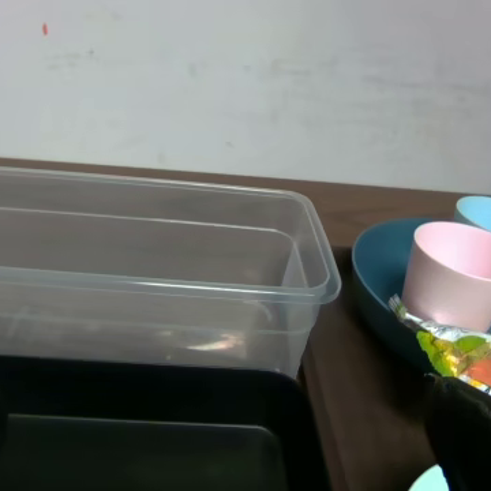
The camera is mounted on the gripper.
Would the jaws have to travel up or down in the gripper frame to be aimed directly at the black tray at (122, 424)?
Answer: Down
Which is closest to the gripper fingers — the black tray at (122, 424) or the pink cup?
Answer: The black tray
